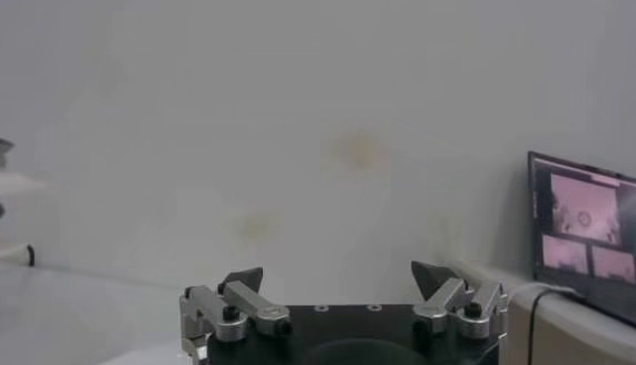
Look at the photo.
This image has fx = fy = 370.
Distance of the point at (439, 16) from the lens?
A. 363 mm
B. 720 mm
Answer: B.
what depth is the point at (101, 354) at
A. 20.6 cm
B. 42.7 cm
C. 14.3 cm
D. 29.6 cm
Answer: B.
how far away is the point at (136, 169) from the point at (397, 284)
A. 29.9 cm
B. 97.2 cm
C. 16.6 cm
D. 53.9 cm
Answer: D.
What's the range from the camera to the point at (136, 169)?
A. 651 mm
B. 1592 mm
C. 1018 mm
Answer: A.
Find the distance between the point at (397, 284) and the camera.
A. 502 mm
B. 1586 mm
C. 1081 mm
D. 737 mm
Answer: D.
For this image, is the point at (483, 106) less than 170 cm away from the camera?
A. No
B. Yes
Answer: B.
